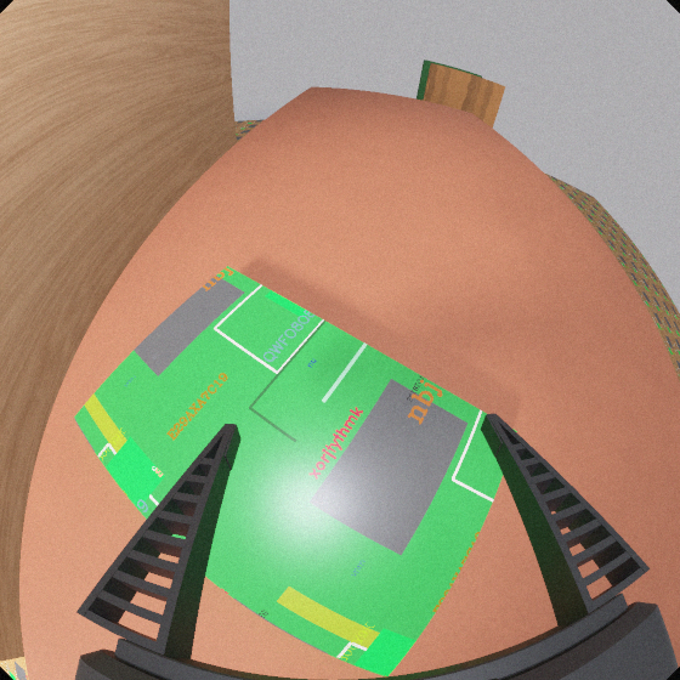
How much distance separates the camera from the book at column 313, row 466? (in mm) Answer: 130
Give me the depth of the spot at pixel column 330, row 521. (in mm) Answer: 115
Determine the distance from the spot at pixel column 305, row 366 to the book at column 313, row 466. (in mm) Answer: 55
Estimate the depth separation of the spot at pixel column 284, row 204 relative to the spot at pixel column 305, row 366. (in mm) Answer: 116
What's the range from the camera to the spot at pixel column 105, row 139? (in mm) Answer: 372
